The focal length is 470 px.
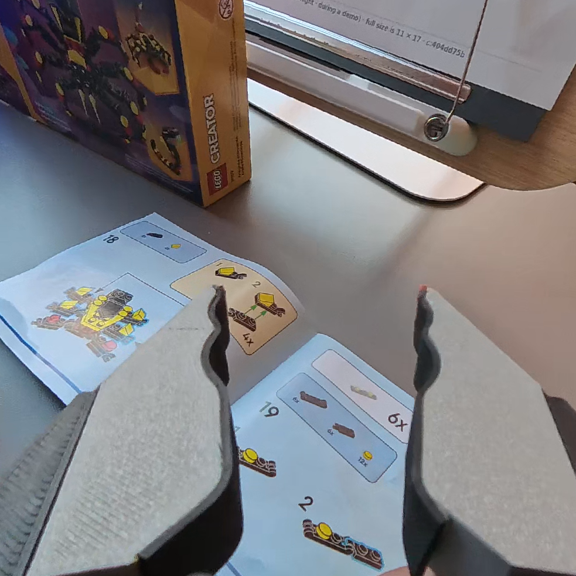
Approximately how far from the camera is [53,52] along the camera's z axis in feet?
0.95

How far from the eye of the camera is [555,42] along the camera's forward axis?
0.21 m

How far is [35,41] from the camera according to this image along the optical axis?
295 mm

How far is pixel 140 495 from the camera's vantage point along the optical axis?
2.77 inches

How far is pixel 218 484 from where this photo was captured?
71 mm

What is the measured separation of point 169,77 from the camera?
0.792 feet

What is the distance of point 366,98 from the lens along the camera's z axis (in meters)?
0.24

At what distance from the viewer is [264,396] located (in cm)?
19.6

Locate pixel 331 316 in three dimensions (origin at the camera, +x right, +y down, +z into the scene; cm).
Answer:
(2.3, 1.6, 23.4)

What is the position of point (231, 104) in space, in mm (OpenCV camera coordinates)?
(-28, -95, 268)

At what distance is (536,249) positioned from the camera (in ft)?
0.90
